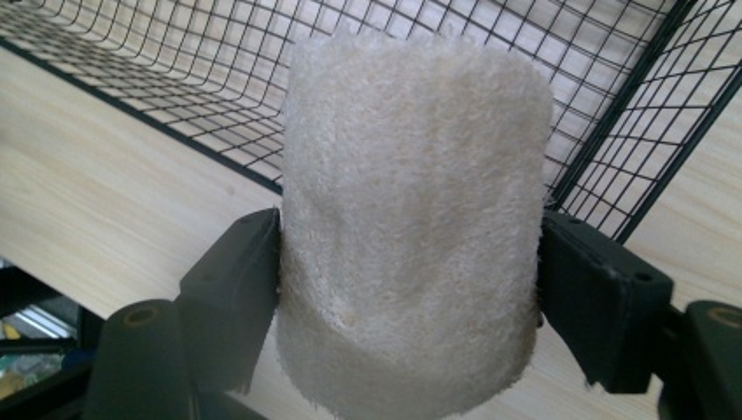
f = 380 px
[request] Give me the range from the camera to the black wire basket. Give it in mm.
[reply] Approx. 175 mm
